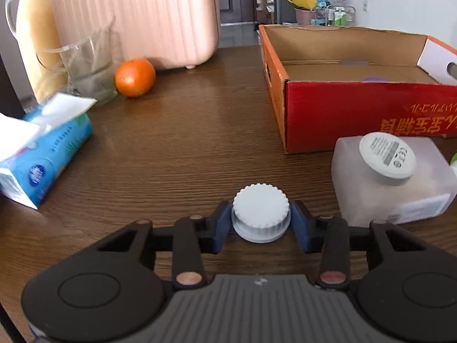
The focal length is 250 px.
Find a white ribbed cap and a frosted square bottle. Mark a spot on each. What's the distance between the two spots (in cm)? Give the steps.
White ribbed cap: at (261, 212), depth: about 14.5 cm
Frosted square bottle: at (392, 177), depth: about 12.5 cm
Difference across the image: about 7.7 cm
Depth difference = 14.5 - 12.5 = 2.0 cm
Total distance = sqrt(difference across the image^2 + depth difference^2) = sqrt(7.7^2 + 2.0^2) = 8.0 cm
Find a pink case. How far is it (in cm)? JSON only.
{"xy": [138, 12], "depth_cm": 31.3}
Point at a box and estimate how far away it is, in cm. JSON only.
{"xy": [389, 114], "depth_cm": 19.7}
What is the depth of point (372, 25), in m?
1.46
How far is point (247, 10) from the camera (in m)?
4.08
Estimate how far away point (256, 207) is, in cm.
14.8
